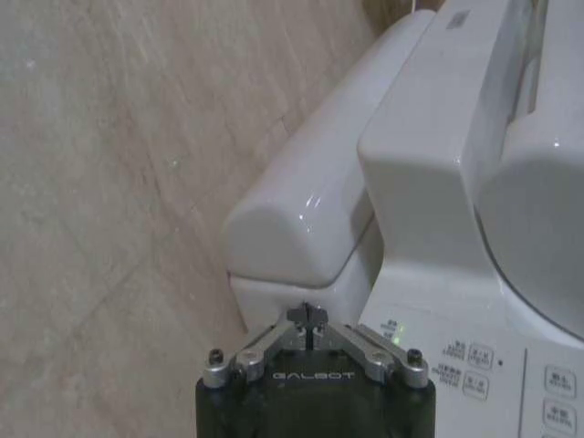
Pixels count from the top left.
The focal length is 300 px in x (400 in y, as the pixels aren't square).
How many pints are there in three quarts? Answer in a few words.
Six pints

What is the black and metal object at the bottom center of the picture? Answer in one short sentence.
It is a robot gripper.

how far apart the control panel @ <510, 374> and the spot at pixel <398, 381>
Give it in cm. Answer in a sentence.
They're about 10.1 centimeters apart.

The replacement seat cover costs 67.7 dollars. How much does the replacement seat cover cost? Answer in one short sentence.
The replacement seat cover costs 67.7 dollars.

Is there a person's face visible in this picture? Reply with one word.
No

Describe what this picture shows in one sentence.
A gripper is positioned near a white toilet with an electronic seat and a button panel, beside a beige marble-like surface.

